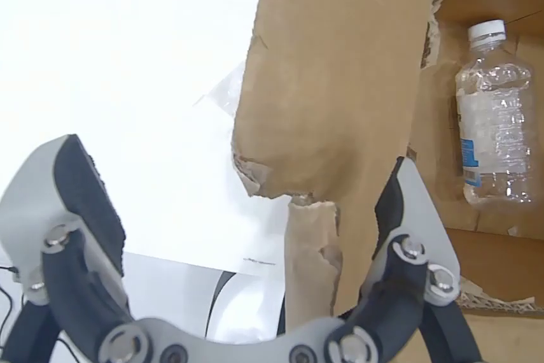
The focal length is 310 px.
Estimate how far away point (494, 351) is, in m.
0.180
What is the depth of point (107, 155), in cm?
33.9
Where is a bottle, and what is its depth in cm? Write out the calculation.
Position in the image: (495, 85)
Edges: (459, 116), (533, 111)
Apparent span = sqrt((533 - 459)^2 + (116 - 111)^2) = 74 px
Actual span ≈ 7.0 cm
Distance = focal length * actual span / apparent span = 310 * 7.0 / 74 = 29.3 cm
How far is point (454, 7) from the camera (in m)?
0.270
